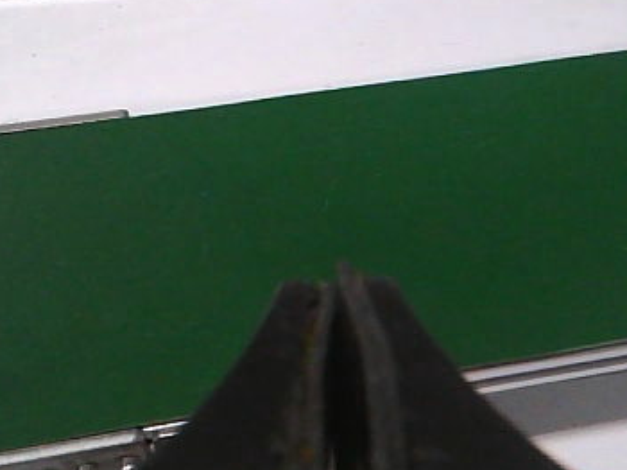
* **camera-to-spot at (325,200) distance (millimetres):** 373
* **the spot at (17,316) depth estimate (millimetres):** 344
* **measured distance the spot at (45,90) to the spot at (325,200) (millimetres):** 219
